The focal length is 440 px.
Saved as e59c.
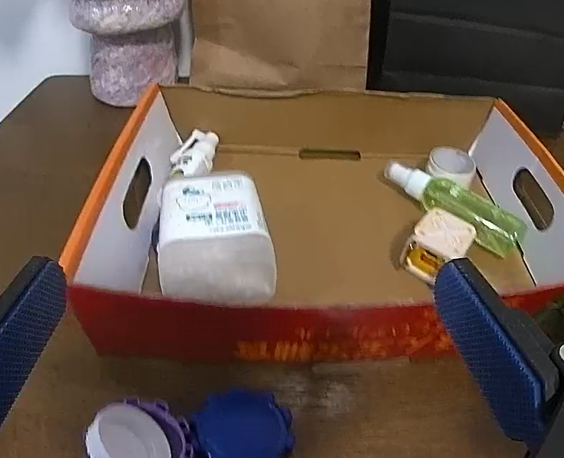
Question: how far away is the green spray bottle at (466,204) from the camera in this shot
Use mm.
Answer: 316 mm

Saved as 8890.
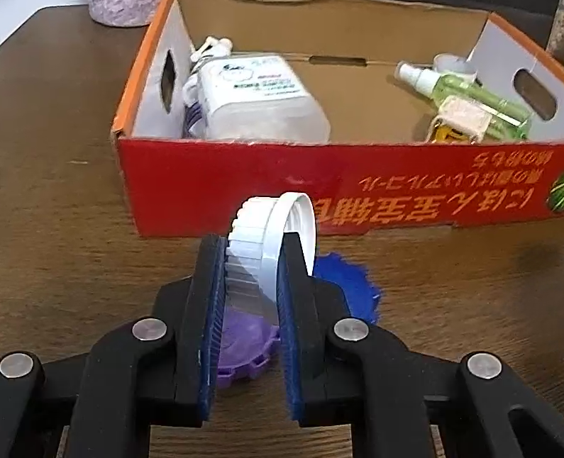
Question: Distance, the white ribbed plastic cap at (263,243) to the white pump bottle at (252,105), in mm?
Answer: 132 mm

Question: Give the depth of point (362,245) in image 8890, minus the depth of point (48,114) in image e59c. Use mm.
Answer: -190 mm

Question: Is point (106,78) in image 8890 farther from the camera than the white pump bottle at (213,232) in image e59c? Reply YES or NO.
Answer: YES

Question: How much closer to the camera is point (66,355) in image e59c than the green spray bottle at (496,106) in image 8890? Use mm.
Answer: 79 mm

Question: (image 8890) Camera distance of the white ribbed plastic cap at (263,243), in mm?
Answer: 115 mm

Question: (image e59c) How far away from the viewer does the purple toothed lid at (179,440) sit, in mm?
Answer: 190 mm

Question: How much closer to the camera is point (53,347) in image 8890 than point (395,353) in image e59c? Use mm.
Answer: 58 mm

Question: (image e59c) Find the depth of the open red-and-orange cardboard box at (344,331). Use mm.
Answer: 215 mm

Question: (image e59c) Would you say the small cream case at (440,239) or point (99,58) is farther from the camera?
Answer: point (99,58)

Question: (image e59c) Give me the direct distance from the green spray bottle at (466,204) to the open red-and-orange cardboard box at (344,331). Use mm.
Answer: 163 mm

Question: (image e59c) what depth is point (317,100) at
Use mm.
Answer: 367 mm

